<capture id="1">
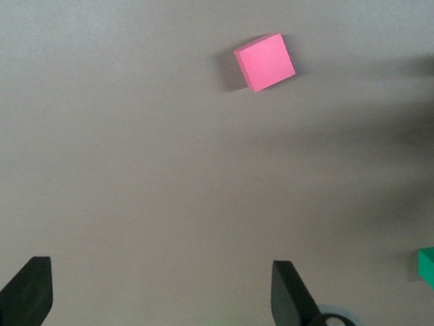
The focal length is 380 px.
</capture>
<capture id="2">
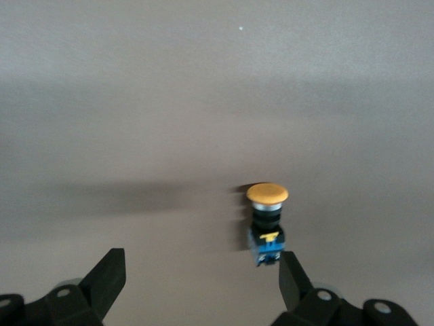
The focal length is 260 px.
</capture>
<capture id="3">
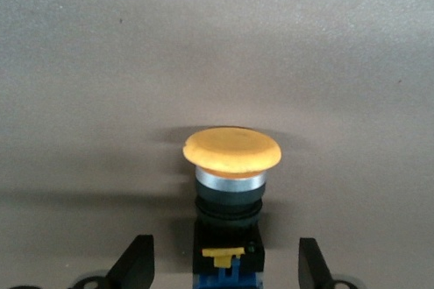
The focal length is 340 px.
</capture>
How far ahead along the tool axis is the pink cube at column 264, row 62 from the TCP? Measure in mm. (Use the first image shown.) ~347 mm.
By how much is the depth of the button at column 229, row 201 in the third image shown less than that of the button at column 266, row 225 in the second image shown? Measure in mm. 124 mm.
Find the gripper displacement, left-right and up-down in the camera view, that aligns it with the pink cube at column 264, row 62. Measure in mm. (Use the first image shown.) 114 mm right, then 135 mm up.
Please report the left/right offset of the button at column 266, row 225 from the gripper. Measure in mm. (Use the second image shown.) 56 mm right.
